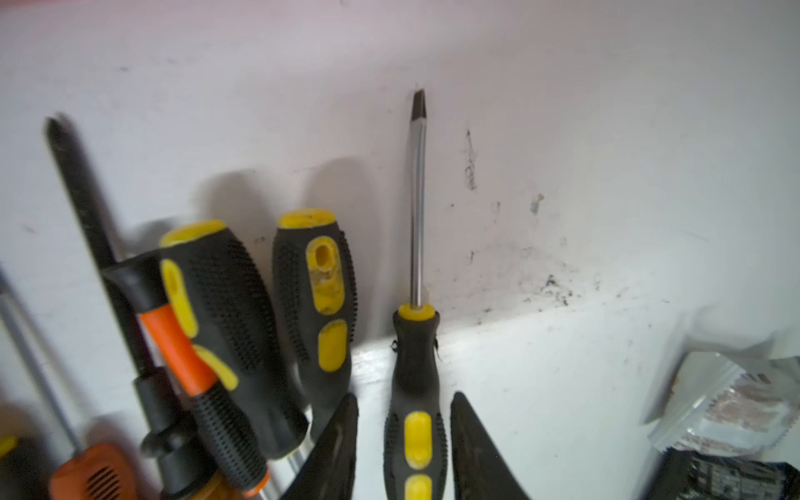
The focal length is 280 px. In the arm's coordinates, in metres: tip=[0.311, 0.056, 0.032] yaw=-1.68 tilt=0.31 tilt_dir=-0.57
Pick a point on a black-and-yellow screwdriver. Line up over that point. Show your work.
Black-and-yellow screwdriver: at (415, 368)
Spot straight below the gripper: (402, 407)
Offset right in the image ≈ 0.005 m
Offset up in the image ≈ 0.014 m
Image right, in the arm's axes = (cos(yaw), sin(yaw)) = (cos(-1.68), sin(-1.68)) = (-0.109, -0.994)
Image up, in the arm's axes = (-sin(yaw), cos(yaw)) = (0.994, -0.109)
Move = offset right × image right + offset up × image up = 0.005 × (-0.109, -0.994) + 0.014 × (0.994, -0.109) = (0.013, -0.006) m
Target = tip + move = (0.311, 0.056) + (0.013, -0.006) = (0.324, 0.050) m
Length of the move = √(0.013² + (-0.006)²) = 0.014 m
Lined up to begin with (within 0.02 m)? 0.014 < 0.02, so yes
